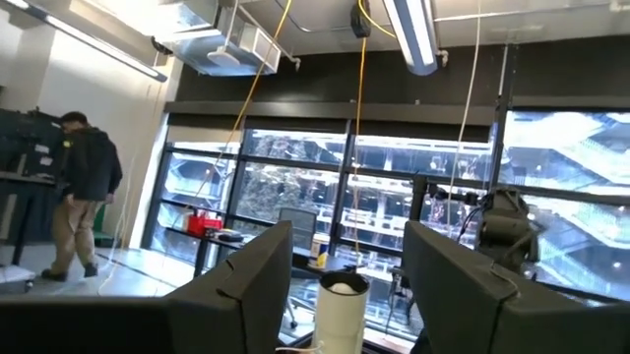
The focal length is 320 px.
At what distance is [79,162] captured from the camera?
9.266 feet

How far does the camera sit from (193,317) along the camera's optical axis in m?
0.040

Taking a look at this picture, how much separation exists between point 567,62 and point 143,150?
199.98 inches

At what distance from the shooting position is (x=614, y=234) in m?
2.617

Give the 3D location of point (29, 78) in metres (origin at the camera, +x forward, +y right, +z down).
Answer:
(3.673, -3.361, -1.188)

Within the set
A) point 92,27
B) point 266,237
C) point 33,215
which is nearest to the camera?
point 266,237

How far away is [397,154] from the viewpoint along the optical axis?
11.011 ft

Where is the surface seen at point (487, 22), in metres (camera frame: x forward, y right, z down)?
(2.774, 1.493, -1.390)

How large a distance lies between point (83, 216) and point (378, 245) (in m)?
2.878

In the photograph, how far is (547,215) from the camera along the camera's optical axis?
2.824 m

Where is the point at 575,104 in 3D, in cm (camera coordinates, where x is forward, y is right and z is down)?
(268.6, 219.4, -64.3)

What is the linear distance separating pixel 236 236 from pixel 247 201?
1.457 meters

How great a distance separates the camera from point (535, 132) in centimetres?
292.0

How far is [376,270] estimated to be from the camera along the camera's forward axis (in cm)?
326.7

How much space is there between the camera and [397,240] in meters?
3.238

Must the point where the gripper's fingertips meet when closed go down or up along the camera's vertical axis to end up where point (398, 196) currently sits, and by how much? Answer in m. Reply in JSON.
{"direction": "down", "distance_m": 0.147}

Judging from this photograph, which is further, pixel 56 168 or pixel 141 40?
pixel 141 40

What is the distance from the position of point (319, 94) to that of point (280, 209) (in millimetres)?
1442

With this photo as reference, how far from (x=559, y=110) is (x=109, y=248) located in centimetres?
538.5

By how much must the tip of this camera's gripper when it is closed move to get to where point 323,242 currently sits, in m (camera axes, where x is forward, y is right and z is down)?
(1.992, 0.026, 0.391)

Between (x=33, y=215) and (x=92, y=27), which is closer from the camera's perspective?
(x=33, y=215)

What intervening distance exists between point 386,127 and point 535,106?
4.482 ft

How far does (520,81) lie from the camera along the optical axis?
2.887 metres

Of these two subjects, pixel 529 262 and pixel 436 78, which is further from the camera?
pixel 436 78

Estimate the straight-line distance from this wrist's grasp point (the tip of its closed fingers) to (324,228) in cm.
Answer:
351.0

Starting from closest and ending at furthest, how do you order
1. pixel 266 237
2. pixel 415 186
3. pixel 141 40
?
pixel 266 237
pixel 415 186
pixel 141 40

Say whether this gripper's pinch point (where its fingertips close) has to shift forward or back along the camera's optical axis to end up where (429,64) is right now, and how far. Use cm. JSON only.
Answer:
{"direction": "forward", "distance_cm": 218.7}
